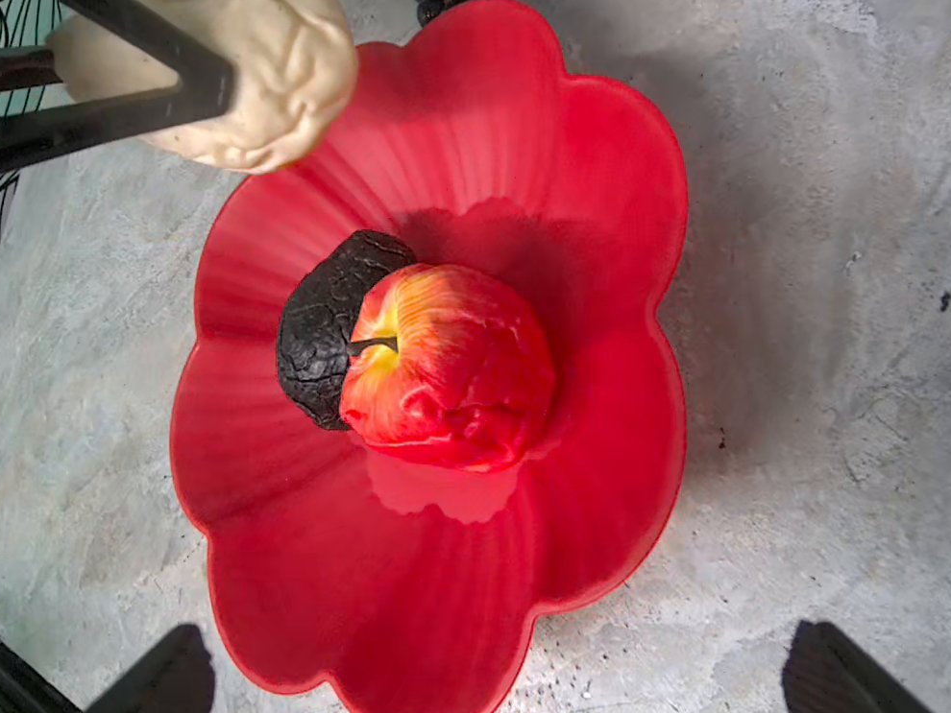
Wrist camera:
- Which direction in the camera image, left or right, would you advise sending the gripper so it ends up farther from the dark avocado?
A: right
B: left
- A
- Would the dark avocado be left of centre in a horizontally flipped copy of this image?
A: yes
B: no
- B
